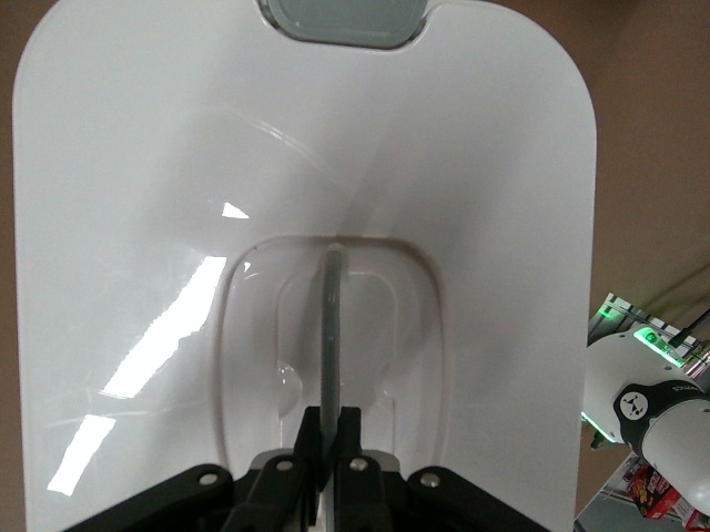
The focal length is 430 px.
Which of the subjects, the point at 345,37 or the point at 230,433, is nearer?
the point at 345,37

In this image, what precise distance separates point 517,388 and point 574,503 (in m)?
0.07

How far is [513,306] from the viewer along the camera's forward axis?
20.3 cm

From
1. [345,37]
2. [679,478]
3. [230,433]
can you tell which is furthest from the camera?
[679,478]

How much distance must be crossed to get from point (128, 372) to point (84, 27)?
0.441 feet

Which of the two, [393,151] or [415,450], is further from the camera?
[415,450]

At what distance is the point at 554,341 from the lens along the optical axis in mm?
205

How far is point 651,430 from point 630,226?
26.8 cm

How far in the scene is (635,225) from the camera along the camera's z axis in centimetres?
59.0

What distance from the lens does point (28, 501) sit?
173 millimetres

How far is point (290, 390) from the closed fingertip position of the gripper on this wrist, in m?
0.04

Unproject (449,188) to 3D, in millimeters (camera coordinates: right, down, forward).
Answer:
(41, -37, 192)

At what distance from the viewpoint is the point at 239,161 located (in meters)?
0.18

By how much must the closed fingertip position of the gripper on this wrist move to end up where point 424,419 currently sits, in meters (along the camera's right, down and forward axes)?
(0.042, 0.009, 0.041)

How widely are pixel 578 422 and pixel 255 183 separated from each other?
0.625ft

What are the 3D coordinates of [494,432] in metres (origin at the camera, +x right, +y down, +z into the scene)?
(0.066, 0.078, 0.207)

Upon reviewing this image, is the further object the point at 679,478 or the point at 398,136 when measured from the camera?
the point at 679,478

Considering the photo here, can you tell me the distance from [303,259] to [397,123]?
0.07 meters

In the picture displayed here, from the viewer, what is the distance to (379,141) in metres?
0.18

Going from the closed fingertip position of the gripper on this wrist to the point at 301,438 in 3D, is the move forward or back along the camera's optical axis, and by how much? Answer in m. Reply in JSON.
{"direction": "back", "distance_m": 0.029}

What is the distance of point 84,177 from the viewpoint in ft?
0.54

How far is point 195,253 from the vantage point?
0.18m

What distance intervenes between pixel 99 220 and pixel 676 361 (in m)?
0.71

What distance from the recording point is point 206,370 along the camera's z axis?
0.630 ft

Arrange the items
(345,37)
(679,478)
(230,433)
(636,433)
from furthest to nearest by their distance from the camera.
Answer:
1. (636,433)
2. (679,478)
3. (230,433)
4. (345,37)

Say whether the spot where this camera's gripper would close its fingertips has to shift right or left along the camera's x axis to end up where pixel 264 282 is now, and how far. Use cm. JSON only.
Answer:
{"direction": "left", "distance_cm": 3.1}

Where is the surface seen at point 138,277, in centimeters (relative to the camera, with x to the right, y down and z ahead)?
(-9.3, 0.3, 18.0)
